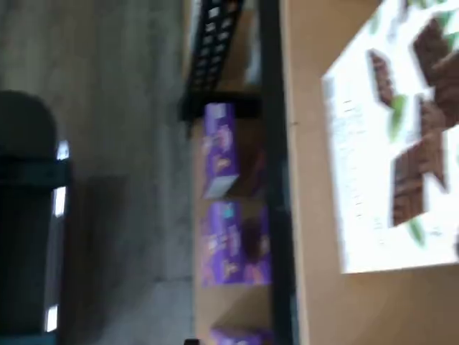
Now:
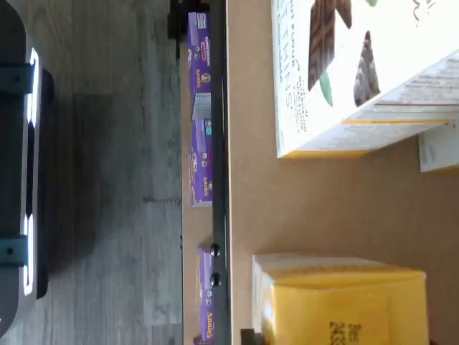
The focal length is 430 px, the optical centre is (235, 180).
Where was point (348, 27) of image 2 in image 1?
[446, 192]
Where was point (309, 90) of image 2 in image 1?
[393, 226]
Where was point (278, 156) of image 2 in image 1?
[343, 272]
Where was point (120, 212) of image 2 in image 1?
[131, 293]
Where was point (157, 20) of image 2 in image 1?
[169, 105]
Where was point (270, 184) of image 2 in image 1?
[338, 299]
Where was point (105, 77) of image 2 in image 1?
[119, 158]
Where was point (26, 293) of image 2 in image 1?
out of view
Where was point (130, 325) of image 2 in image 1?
out of view
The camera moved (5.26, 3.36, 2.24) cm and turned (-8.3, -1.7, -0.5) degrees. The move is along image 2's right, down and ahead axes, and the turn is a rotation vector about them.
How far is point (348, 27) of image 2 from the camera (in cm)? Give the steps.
Same point in image 1: (446, 192)
Lens distortion: small
Corrected for the turn = (446, 192) rotated by (8.3, 1.7, 0.5) degrees = (464, 131)
Parallax in x = 464 − 348 = 116 px
Pixels from centre = 464 − 235 = 229 px
Depth = (focal length × move right − pixels from centre × move ahead) / parallax = (430 × 5.26 − 229 × 2.24) / 116 = (2261.8 − 512.96) / 116 = 1748.84 / 116 = 15.1 cm
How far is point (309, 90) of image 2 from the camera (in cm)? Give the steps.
Same point in image 1: (393, 226)
Lens distortion: small
Corrected for the turn = (393, 226) rotated by (8.3, 1.7, 0.5) degrees = (407, 165)
Parallax in x = 407 − 309 = 98 px
Pixels from centre = 407 − 235 = 172 px
Depth = (focal length × move right − pixels from centre × move ahead) / parallax = (430 × 5.26 − 172 × 2.24) / 98 = (2261.8 − 385.28) / 98 = 1876.52 / 98 = 19.1 cm
